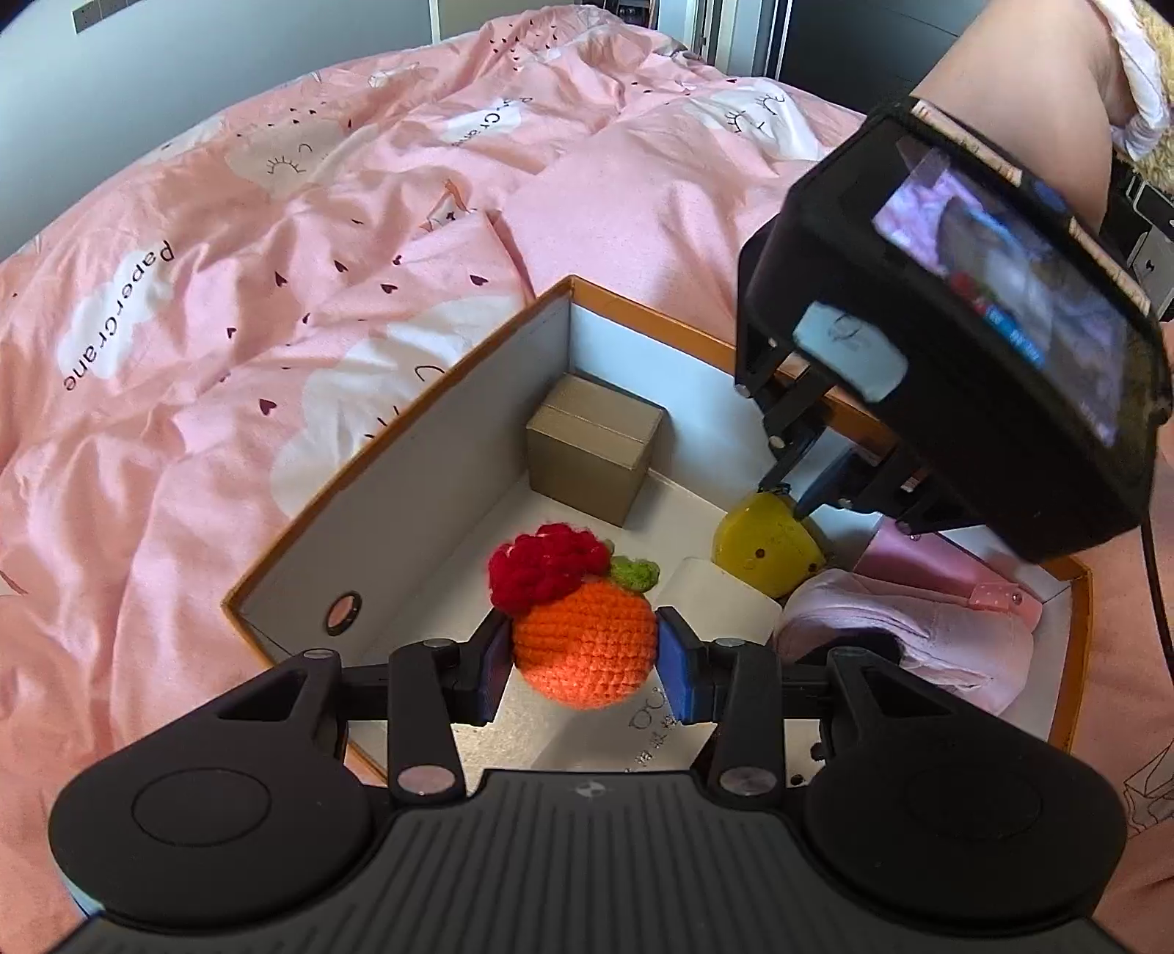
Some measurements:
Input: Give me the width of the orange knitted ball, please. Round it.
Output: 4 cm
